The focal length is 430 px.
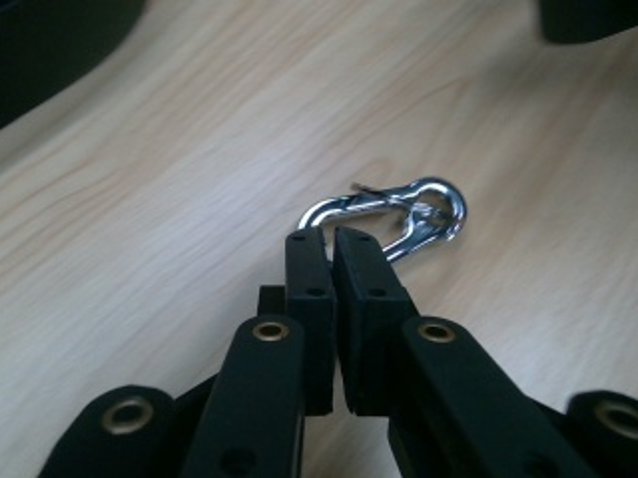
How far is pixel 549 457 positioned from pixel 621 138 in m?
0.142

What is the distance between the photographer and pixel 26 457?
8.8 cm

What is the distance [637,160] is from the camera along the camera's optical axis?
14.9 cm

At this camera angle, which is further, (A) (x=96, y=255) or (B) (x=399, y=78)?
(B) (x=399, y=78)

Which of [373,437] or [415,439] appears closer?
[415,439]

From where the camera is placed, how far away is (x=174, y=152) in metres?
0.129

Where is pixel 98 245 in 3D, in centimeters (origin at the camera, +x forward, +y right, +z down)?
(11.2, -5.9, 0.2)

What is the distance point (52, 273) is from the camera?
10.7 cm

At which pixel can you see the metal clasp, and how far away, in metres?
(391, 214), 0.119 metres

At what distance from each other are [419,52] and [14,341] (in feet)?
0.518

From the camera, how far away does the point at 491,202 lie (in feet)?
0.440

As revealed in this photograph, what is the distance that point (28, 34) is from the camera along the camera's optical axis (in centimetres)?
11.5

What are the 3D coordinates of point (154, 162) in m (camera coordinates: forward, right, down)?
(0.126, -0.050, -0.023)

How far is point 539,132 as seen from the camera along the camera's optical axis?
15.0cm

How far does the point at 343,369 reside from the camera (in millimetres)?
79

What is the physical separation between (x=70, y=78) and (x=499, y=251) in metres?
0.142

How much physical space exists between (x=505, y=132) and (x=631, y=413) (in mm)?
110
